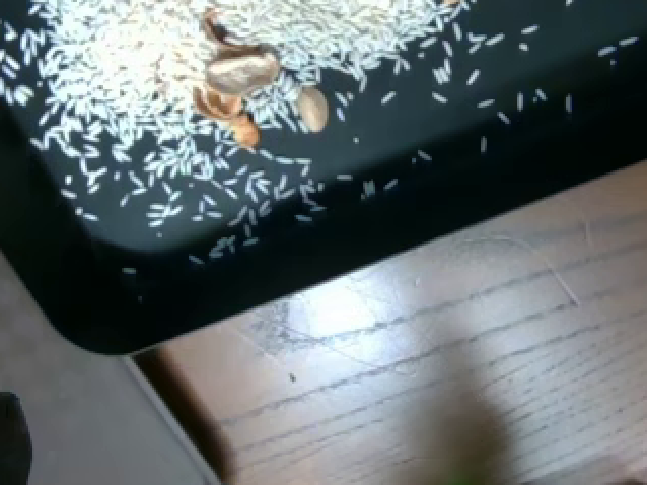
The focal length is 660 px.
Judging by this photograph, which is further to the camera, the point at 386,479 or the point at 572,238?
the point at 386,479

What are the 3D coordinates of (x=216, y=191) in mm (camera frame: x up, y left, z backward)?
(21, 44, -274)

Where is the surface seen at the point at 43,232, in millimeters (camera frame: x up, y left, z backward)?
(4, 112, -267)

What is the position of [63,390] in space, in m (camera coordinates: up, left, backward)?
(-0.070, 0.123, -0.320)

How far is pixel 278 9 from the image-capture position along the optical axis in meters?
0.239

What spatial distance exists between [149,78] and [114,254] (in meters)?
0.081

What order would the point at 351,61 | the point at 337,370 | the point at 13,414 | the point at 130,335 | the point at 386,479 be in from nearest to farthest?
the point at 13,414 < the point at 351,61 < the point at 130,335 < the point at 337,370 < the point at 386,479

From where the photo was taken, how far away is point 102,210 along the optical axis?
0.921ft

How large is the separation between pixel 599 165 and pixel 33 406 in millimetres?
278

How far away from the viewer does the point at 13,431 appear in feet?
0.314

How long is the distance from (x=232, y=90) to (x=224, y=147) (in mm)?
26

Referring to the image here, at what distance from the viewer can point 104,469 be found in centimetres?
34.0

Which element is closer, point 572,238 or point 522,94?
point 522,94

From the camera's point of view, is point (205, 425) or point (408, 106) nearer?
point (408, 106)

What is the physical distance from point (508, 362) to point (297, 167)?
0.135 metres

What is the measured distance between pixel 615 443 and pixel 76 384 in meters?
0.263

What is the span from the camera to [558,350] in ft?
0.992

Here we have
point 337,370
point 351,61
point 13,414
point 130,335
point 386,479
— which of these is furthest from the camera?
point 386,479

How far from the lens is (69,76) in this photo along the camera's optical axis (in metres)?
0.256

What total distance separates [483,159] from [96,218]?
164 mm

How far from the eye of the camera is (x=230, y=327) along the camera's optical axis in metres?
0.306

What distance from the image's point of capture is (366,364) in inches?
12.23

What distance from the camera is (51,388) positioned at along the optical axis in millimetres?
320
